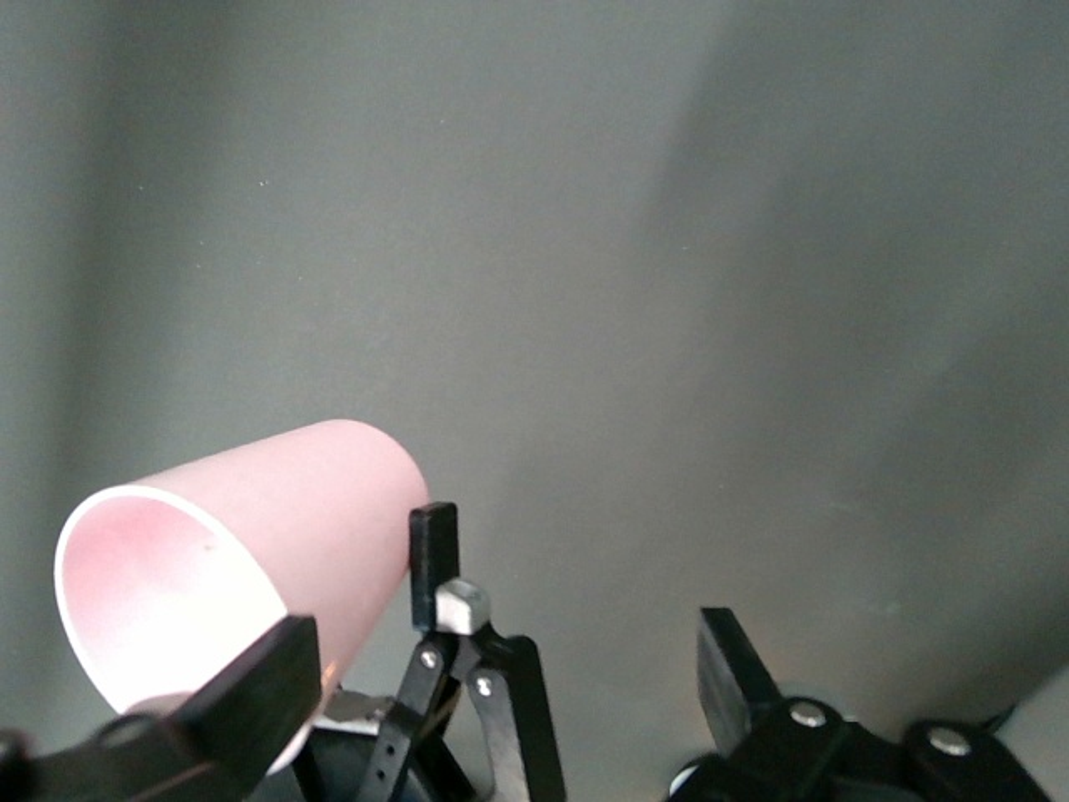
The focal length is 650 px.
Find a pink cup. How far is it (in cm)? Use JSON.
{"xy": [184, 560], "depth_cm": 23.0}
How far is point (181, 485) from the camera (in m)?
0.178
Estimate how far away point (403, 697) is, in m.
0.226
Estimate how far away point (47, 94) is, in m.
0.503
